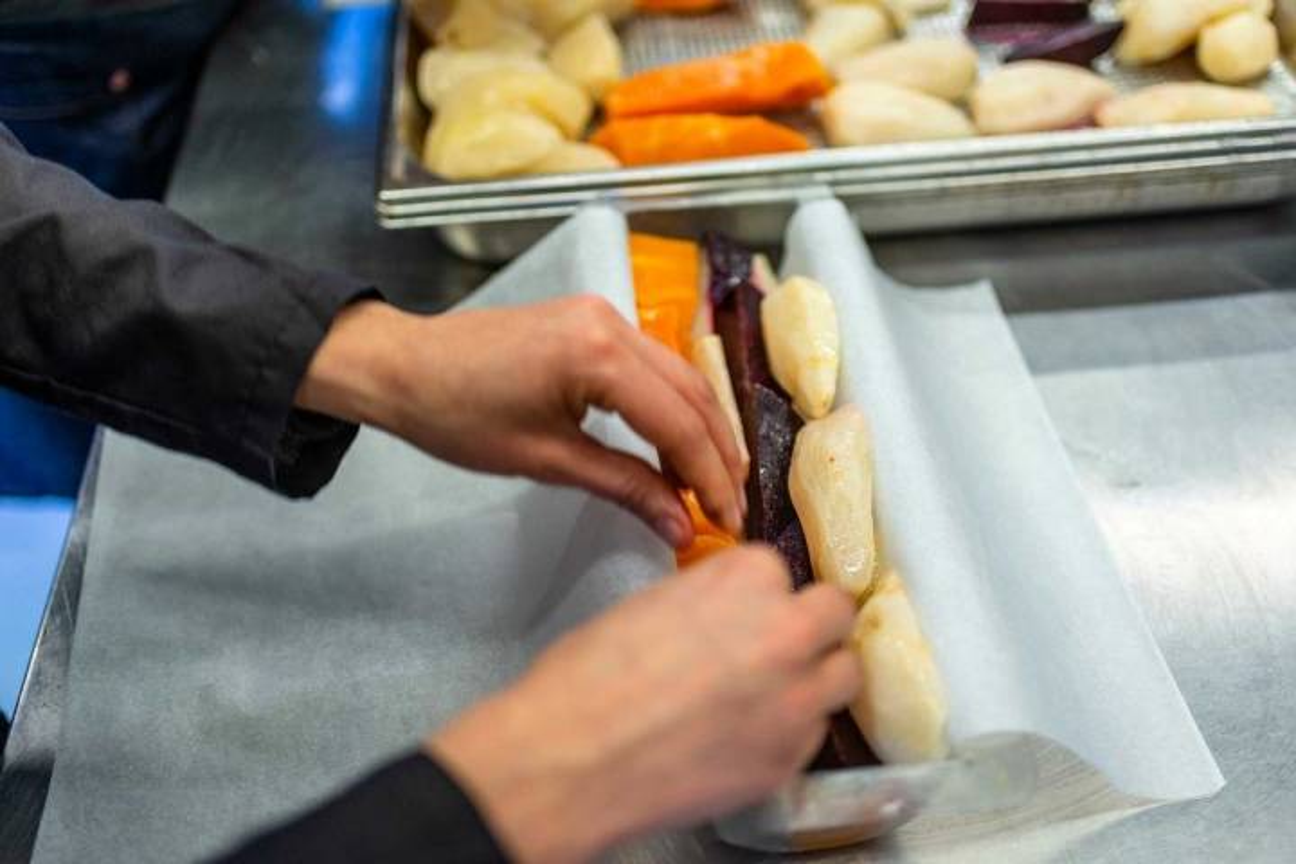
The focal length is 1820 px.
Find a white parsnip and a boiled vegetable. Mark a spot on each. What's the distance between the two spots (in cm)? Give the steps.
White parsnip: at (836, 499), depth ≈ 64.6 cm
Boiled vegetable: at (726, 83), depth ≈ 87.4 cm
Gap in the image plane ≈ 19.4 cm
Depth gap = 87.4 - 64.6 = 22.8 cm
Straight-line distance = sqrt(gap in the image plane^2 + depth gap^2) = sqrt(19.4^2 + 22.8^2) = 29.9 cm
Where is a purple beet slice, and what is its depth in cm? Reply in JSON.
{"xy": [769, 463], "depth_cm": 68.4}
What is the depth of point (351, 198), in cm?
91.3
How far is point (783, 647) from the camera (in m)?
0.508
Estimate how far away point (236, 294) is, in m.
0.616
